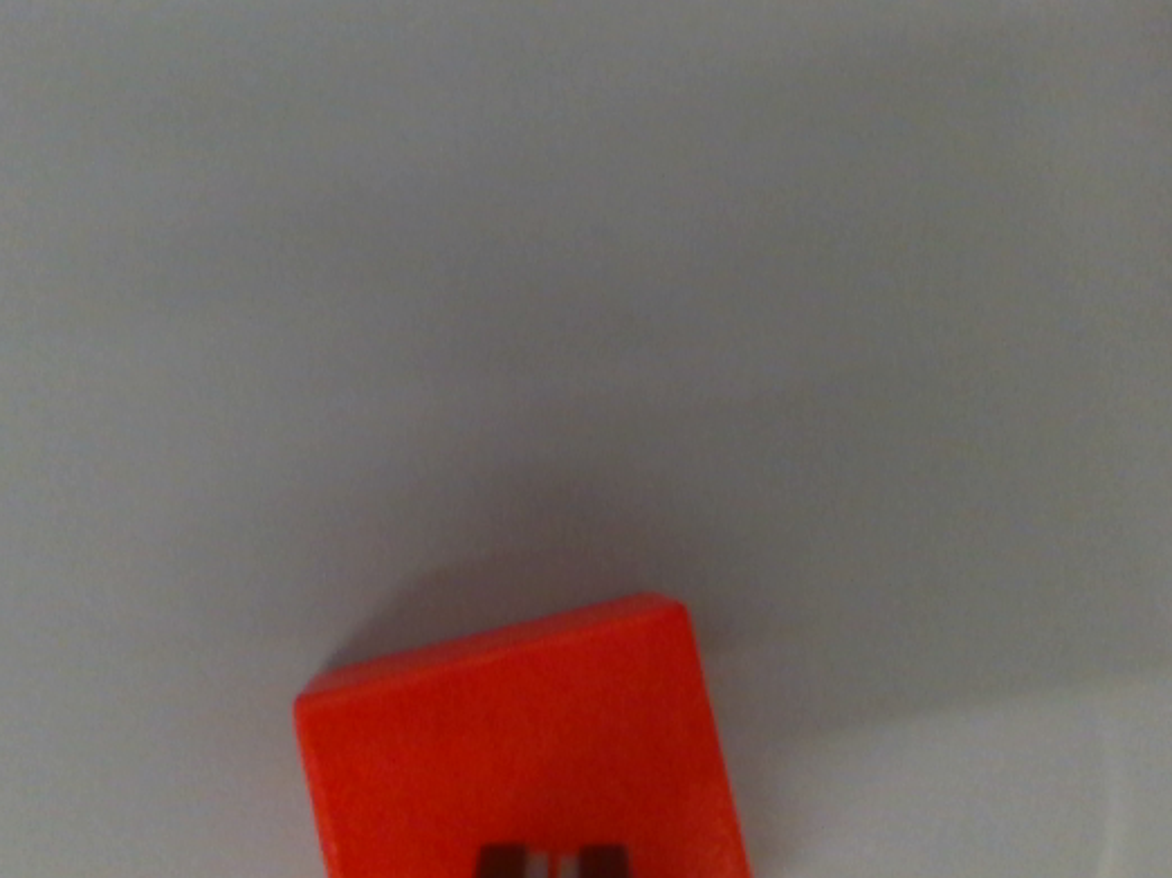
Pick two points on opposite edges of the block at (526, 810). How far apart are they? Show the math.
True span ~ 4.4 cm
Edge pixels: (321, 855), (724, 767)
Apparent span = sqrt((724 - 321)**2 + (855 - 767)**2) = 412 px
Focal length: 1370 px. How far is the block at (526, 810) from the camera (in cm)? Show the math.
Distance = focal length * true span / apparent span = 1370 * 4.4 / 412 = 14.6 cm
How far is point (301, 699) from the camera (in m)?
0.147
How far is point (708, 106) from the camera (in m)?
0.172
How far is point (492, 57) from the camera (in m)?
0.170
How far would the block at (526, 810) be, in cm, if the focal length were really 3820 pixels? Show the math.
Distance = focal length * true span / apparent span = 3820 * 4.4 / 412 = 40.8 cm
